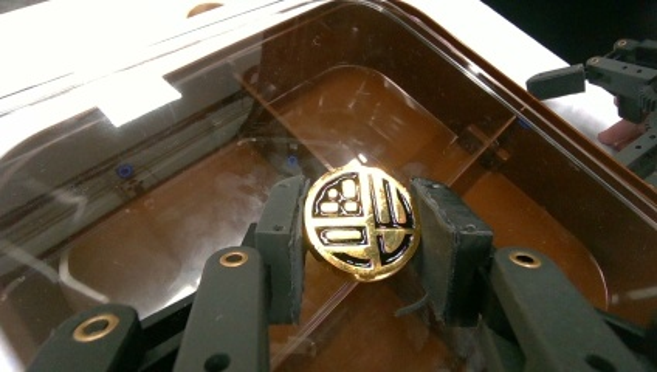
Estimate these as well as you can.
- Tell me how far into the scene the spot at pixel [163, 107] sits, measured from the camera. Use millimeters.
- ~170 mm.
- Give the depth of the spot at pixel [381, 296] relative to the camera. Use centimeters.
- ~18.6 cm.
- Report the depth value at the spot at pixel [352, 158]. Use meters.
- ~0.227 m.
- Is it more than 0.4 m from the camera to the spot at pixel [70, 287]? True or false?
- False.
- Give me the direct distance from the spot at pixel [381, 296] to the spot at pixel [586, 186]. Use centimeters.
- ~13.9 cm.
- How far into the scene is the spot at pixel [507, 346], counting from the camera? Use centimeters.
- ~6.3 cm.
